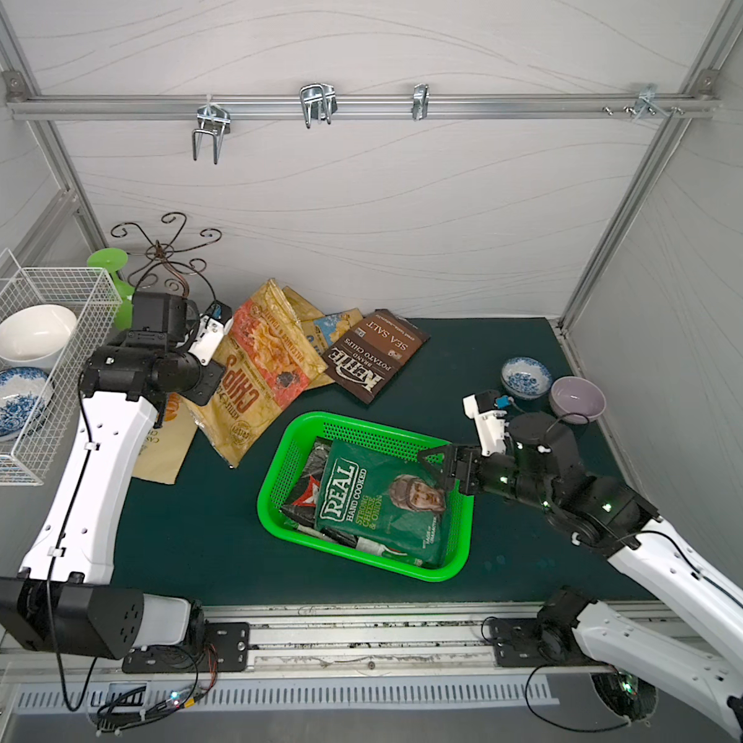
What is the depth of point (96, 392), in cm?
47.0
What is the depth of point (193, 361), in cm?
63.8
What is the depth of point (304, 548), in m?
0.777
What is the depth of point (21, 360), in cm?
65.7
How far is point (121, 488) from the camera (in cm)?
45.2
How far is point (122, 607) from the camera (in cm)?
42.8
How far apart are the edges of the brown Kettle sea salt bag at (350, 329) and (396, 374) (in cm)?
17.5
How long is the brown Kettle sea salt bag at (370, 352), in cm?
27.9
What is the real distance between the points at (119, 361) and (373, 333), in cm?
78.2
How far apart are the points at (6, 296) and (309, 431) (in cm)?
57.6
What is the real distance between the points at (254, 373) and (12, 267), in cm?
44.4
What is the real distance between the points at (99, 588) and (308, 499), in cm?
53.1
